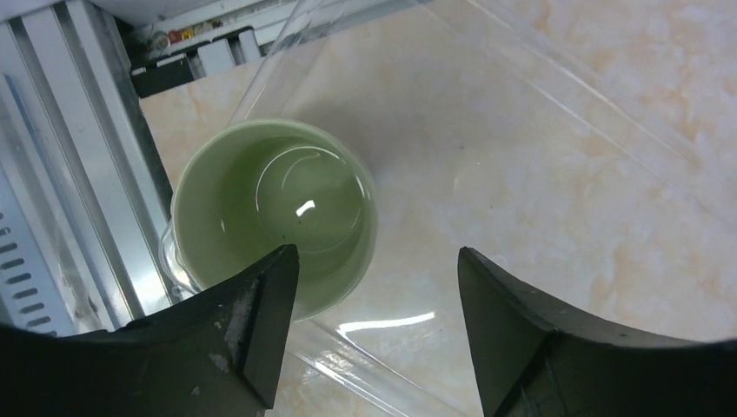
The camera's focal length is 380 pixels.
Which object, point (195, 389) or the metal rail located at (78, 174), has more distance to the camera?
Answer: the metal rail located at (78, 174)
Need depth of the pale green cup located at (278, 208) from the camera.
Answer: 23.9 cm
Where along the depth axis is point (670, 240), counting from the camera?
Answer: 24.3 cm
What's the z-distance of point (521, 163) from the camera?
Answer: 23.7 cm
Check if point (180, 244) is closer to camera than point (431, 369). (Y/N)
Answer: Y
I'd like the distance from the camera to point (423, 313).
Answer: 25.3 cm
